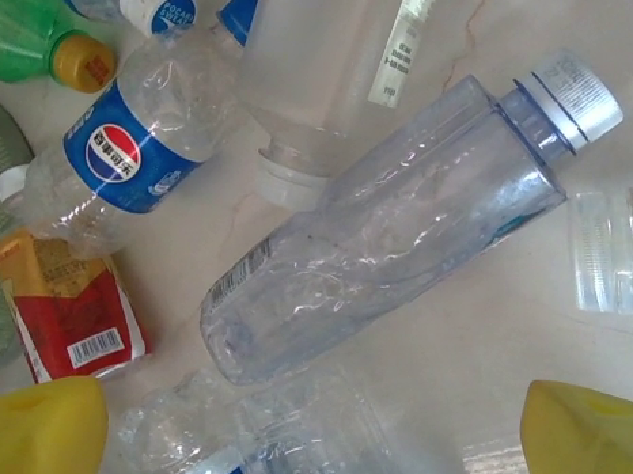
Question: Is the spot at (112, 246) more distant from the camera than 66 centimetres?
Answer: No.

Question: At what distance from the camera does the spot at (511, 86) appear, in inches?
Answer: 8.4 inches.

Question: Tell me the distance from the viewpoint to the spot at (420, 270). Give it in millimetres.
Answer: 189 millimetres.

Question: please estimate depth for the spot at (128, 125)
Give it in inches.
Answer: 9.1 inches.

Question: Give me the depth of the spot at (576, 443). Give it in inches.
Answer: 3.1 inches.

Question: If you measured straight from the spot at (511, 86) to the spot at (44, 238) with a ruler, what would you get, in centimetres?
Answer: 23.1 centimetres.

